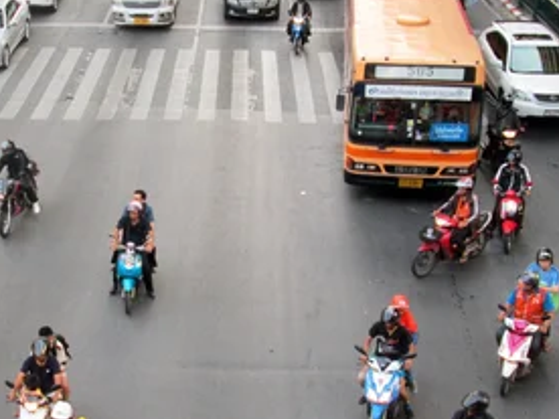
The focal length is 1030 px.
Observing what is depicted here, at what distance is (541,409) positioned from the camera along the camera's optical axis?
1237 centimetres

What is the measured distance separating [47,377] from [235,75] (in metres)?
15.1

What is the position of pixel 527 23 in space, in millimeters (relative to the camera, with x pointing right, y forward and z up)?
(5547, 24191, 4193)

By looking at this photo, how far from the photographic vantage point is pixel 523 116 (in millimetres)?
22111

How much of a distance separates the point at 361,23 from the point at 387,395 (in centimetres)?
941

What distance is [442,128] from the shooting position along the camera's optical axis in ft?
56.8

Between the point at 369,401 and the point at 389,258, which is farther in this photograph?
the point at 389,258

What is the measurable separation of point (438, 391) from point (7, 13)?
1762 cm

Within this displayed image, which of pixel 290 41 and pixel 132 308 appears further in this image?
pixel 290 41

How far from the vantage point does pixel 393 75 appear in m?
17.1

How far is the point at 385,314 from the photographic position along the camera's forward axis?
11.7 meters

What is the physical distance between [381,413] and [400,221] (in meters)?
6.59

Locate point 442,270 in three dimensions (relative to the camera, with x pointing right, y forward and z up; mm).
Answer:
(2438, 15914, -923)

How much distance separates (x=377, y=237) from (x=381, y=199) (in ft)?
5.69

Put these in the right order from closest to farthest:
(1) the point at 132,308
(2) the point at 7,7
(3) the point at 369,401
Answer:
(3) the point at 369,401 < (1) the point at 132,308 < (2) the point at 7,7

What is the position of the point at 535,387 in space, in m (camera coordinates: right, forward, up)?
(3.08, 12.84, -2.16)

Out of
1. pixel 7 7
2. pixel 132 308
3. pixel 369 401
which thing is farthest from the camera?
pixel 7 7

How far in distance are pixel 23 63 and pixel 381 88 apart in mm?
11947

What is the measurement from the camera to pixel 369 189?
18.8 metres

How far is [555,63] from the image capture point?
22.6m

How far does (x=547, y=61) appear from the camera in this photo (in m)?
22.7

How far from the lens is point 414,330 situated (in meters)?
11.8
